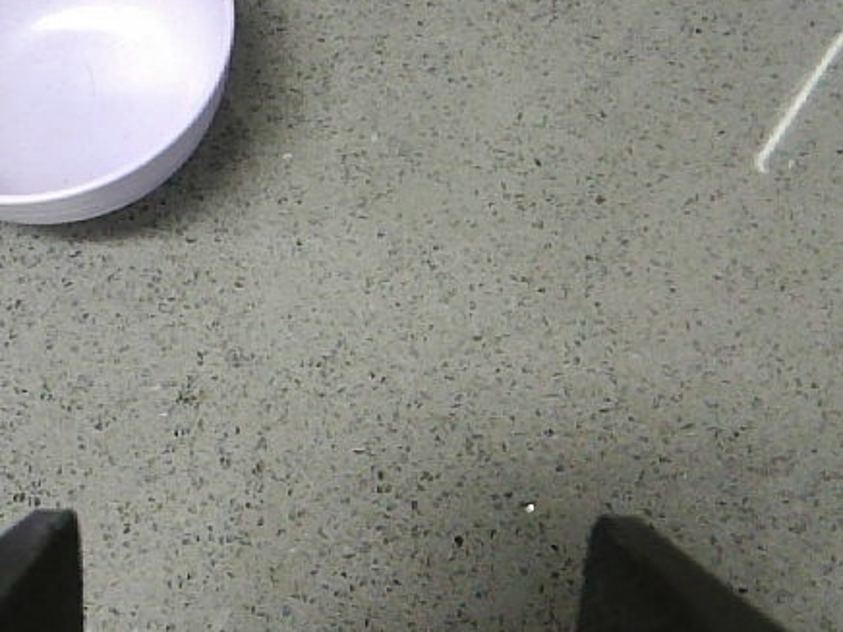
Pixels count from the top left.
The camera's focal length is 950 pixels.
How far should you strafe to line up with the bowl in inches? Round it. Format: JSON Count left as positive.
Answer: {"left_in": 5}
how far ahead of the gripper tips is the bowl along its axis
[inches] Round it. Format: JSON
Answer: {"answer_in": 11}
